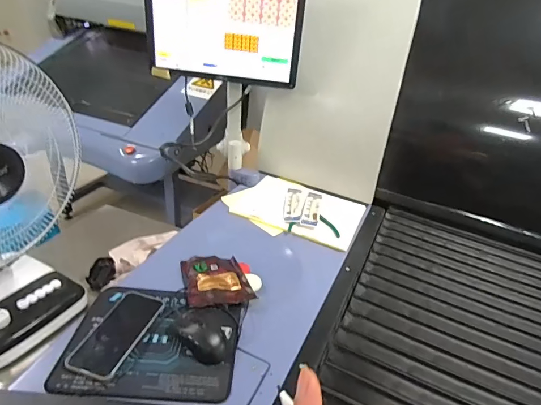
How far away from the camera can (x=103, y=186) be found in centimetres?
261.3

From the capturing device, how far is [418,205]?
102.6 cm

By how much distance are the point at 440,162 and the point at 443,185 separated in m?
0.101

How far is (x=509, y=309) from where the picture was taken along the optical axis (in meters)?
0.754

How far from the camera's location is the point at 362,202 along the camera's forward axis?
1051 mm

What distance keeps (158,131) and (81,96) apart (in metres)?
0.892

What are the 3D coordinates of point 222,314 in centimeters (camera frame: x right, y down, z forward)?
(-8.3, 19.8, 66.4)

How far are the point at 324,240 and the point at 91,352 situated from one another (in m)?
0.521

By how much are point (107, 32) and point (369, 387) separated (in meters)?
2.325

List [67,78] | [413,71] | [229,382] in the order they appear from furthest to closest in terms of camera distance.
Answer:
[67,78] → [413,71] → [229,382]

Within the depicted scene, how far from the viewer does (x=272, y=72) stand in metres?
0.931

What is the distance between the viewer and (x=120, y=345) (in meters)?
0.593

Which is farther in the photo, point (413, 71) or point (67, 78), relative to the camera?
point (67, 78)

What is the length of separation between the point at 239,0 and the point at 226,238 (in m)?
0.550

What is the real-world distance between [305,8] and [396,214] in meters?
0.579

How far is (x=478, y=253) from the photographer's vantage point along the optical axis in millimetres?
927

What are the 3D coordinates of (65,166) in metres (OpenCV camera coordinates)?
(-0.505, -0.090, 0.947)

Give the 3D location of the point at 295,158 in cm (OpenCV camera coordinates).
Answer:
(7.3, -12.6, 106.9)

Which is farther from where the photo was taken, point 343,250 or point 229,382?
point 343,250

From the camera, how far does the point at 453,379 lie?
60.9 centimetres

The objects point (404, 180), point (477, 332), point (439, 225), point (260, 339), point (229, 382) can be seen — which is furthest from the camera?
point (404, 180)

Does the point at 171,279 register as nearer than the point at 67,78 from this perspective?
Yes

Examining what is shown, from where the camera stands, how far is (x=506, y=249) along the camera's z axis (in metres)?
0.922
